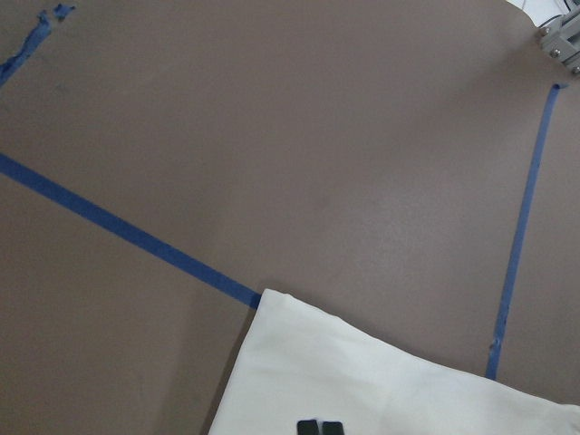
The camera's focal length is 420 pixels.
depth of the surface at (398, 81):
37.1 centimetres
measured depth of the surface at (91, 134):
27.0 centimetres
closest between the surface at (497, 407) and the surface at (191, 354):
The surface at (191, 354)
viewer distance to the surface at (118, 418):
23.4 centimetres
